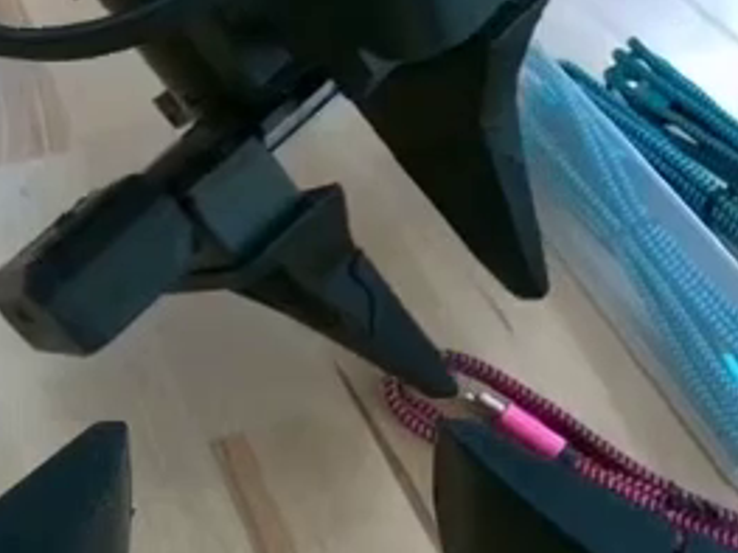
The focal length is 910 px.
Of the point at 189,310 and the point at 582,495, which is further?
the point at 189,310

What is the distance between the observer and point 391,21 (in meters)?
0.174

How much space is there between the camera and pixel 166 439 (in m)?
0.246

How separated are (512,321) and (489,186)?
0.054 metres

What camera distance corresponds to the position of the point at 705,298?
28.4 centimetres

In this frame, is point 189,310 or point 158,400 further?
point 189,310

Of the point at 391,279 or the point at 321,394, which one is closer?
the point at 321,394

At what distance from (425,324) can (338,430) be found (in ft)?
0.158

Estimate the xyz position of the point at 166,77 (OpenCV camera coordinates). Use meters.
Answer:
(-0.047, -0.046, 0.210)

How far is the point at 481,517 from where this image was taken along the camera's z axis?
0.329 feet

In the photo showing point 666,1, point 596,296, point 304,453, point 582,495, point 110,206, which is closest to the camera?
point 582,495

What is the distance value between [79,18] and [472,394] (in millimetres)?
225

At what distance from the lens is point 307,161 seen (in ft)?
1.069

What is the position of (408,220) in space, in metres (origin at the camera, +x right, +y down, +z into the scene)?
(0.012, -0.018, 0.313)

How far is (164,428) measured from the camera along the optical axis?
9.75 inches

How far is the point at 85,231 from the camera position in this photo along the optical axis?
170 millimetres

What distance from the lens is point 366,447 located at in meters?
0.253

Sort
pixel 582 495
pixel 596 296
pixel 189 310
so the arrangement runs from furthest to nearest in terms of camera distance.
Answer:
1. pixel 596 296
2. pixel 189 310
3. pixel 582 495

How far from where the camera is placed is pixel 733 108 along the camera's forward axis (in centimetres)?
37.3

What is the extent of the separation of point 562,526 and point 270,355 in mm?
192

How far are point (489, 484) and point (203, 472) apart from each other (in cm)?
15.6

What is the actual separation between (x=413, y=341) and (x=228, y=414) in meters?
0.057

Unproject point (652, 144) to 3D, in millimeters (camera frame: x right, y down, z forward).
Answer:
(91, -43, 322)
